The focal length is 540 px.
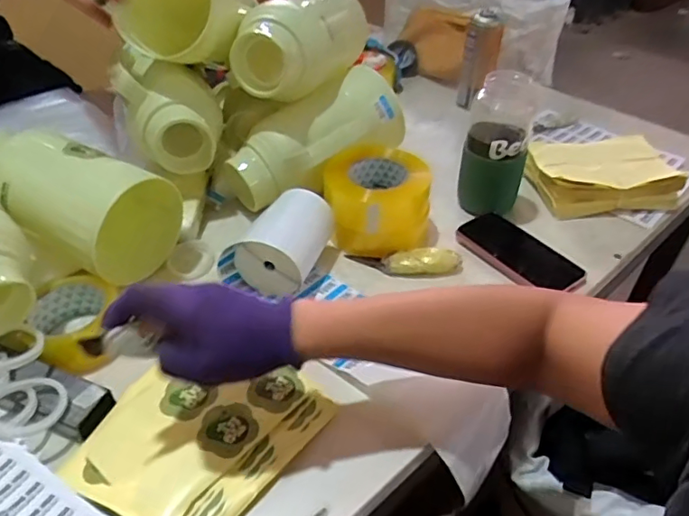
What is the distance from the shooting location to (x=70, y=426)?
1.627ft

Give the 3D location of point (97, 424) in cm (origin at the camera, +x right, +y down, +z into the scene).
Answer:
(-23.2, 15.7, 51.4)

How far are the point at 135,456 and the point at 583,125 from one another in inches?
33.91

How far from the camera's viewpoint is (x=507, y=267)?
0.674 metres

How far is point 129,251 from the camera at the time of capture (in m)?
0.704

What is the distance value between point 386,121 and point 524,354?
1.392ft

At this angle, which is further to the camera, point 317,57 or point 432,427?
point 317,57

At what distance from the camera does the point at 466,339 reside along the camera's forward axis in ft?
1.449

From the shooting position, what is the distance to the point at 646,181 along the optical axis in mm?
753

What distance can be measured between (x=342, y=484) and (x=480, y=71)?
2.648ft

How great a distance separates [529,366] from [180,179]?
0.513 m

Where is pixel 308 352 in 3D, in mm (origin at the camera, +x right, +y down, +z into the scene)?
(-29, 75, 433)

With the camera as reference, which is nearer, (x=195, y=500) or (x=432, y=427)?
(x=195, y=500)

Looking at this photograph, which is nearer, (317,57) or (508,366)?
(508,366)

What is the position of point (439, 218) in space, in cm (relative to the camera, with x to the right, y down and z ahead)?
(13.0, -5.4, 74.5)

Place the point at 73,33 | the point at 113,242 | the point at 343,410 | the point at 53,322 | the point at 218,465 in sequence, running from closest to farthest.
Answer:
the point at 218,465, the point at 343,410, the point at 53,322, the point at 113,242, the point at 73,33

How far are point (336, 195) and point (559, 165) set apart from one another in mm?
349

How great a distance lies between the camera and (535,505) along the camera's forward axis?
655mm

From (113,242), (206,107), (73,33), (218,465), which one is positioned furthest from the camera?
(73,33)

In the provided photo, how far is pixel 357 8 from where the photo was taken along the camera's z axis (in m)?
0.817

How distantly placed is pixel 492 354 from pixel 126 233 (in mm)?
484

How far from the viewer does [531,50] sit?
3.837 feet

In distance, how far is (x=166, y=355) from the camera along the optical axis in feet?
1.347
